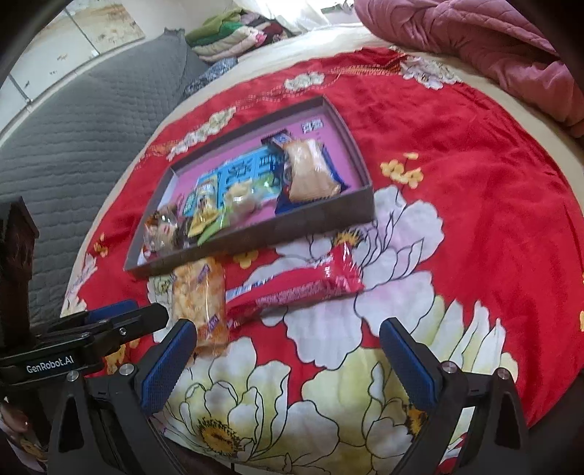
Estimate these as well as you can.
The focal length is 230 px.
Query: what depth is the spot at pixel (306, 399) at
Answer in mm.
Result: It's roughly 119 mm from the lens.
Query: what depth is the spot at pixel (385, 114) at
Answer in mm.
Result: It's roughly 228 mm from the lens.
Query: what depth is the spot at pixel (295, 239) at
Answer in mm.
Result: It's roughly 191 mm from the lens.
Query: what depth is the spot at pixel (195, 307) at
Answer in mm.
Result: It's roughly 168 mm from the lens.
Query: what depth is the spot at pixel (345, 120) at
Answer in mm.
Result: It's roughly 256 mm from the lens.
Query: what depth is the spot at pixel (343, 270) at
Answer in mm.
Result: It's roughly 150 mm from the lens.
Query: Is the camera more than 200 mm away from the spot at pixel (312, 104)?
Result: Yes
